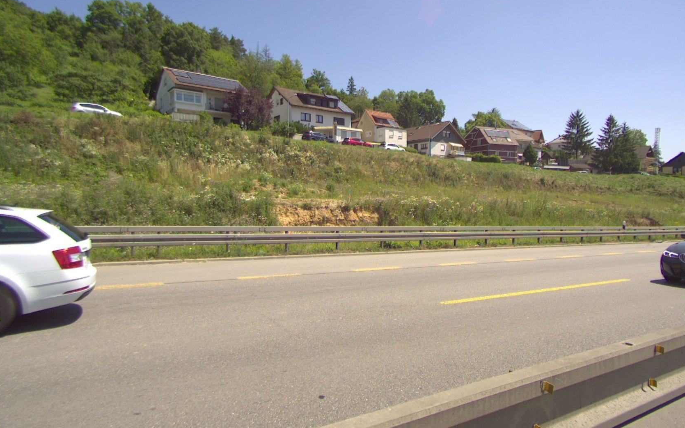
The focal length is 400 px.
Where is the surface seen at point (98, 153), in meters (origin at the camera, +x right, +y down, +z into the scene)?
(-14.97, -3.56, 24.53)

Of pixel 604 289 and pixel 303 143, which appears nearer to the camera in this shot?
pixel 604 289

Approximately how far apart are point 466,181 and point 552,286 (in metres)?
46.5

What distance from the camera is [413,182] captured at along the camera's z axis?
45041 mm

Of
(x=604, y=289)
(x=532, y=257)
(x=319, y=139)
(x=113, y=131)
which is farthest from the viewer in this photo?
(x=319, y=139)

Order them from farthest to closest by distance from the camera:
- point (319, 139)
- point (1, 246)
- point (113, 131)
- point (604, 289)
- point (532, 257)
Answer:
1. point (319, 139)
2. point (113, 131)
3. point (532, 257)
4. point (604, 289)
5. point (1, 246)

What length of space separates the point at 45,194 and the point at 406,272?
1195cm

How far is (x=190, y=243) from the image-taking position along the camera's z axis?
13.9m

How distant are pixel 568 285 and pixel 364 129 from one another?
234 feet

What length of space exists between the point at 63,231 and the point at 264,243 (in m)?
10.6

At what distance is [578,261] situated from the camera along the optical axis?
12635 millimetres

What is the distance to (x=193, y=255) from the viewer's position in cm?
1138

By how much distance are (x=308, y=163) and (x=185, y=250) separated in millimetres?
26523

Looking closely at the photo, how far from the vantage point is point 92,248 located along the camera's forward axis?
16.3 ft

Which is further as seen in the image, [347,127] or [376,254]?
[347,127]

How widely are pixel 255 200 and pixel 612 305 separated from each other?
43.4 ft

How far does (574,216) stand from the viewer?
1210 inches

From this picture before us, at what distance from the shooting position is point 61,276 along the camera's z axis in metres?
4.78

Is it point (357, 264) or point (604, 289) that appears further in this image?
point (357, 264)

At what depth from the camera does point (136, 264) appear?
528 cm

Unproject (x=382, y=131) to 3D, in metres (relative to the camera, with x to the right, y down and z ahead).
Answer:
(7.32, -14.72, 74.61)

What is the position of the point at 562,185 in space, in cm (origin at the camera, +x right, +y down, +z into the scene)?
(3898, -492, 7224)

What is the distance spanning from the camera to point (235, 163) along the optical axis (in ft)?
102
